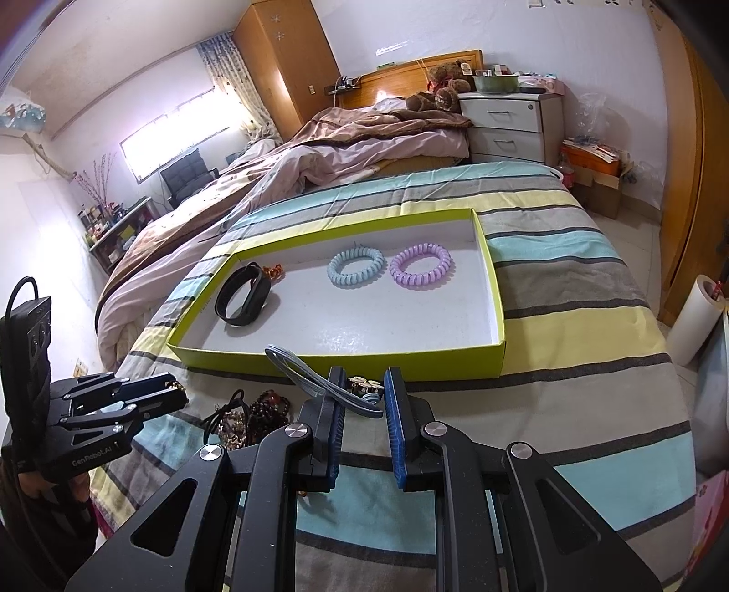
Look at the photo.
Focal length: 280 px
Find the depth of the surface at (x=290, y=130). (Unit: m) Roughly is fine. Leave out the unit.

2.26

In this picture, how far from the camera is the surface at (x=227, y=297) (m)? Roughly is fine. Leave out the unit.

0.27

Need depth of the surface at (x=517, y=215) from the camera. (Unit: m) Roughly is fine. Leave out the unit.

0.26

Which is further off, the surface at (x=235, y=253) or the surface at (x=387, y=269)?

surface at (x=235, y=253)

